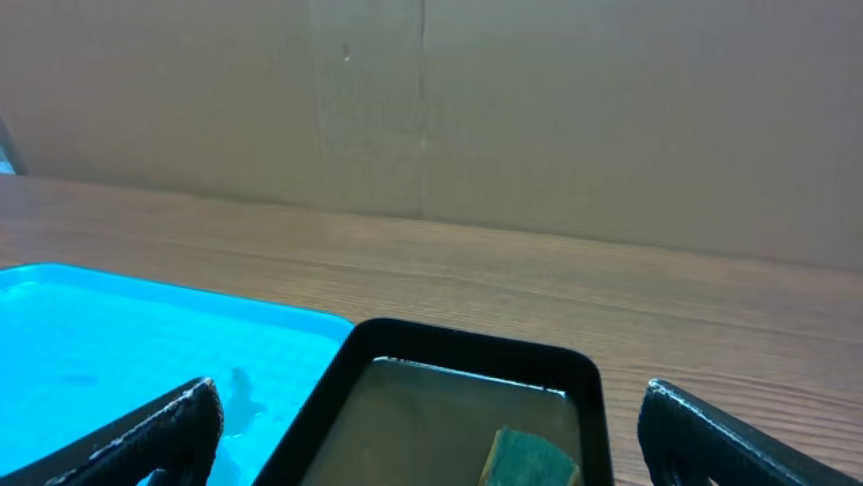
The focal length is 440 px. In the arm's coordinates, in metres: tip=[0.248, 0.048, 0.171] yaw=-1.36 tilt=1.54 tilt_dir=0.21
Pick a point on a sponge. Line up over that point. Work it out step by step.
Sponge: at (530, 458)
Spot straight below the gripper: below the image
Gap right in the image: about 0.065 m
Gap up in the image: about 0.104 m
Image right, in the arm's axes = (cos(yaw), sin(yaw)) = (cos(-1.36), sin(-1.36)) = (0.209, -0.978)
Image up, in the arm's axes = (-sin(yaw), cos(yaw)) = (0.978, 0.209)
Move = gap right * image right + gap up * image up = 0.065 * (0.209, -0.978) + 0.104 * (0.978, 0.209) = (0.115, -0.042) m
Goal = tip + move = (0.248, 0.048) + (0.115, -0.042) = (0.363, 0.006) m
Distance to move = sqrt(0.115^2 + (-0.042)^2) = 0.122 m
Lined up already (within 0.02 m)? 0.122 >= 0.02, so no
